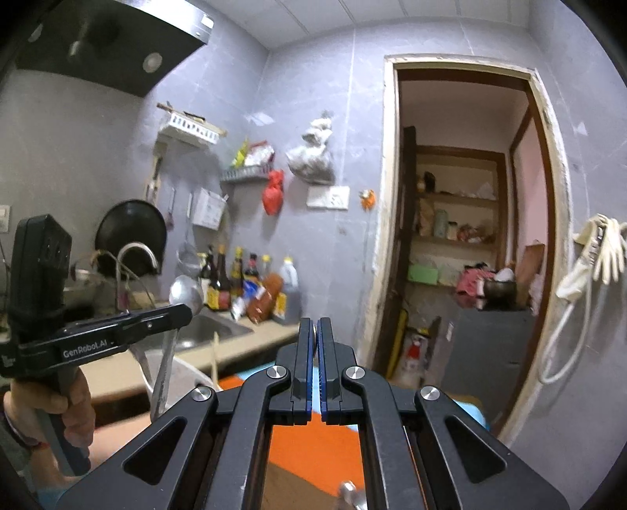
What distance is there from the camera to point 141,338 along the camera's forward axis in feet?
0.448

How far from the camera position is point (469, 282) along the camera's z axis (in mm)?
1462

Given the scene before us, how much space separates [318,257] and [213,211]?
51.4cm

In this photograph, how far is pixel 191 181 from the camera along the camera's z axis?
3.082 feet

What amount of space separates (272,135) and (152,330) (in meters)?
1.144

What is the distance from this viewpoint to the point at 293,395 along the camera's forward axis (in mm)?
70

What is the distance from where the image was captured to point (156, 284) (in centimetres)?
86.3

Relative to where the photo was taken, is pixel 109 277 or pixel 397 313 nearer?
pixel 109 277

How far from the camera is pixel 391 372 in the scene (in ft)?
5.540

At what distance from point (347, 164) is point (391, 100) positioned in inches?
13.85

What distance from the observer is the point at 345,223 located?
88.6 centimetres

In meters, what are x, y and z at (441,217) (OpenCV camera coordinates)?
(1.132, -0.382, 1.858)

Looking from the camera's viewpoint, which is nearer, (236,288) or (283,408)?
(283,408)

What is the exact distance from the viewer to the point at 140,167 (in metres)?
0.715

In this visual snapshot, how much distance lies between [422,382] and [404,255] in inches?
37.70

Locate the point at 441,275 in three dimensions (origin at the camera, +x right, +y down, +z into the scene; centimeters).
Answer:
(111.1, 11.7, 184.0)

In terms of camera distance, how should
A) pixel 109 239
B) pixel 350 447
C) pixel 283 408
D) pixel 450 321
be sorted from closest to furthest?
pixel 283 408 < pixel 350 447 < pixel 109 239 < pixel 450 321

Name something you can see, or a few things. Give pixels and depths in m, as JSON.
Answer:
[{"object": "doorway", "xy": [466, 251], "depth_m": 1.761}, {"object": "chopstick", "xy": [214, 361], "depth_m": 0.526}]
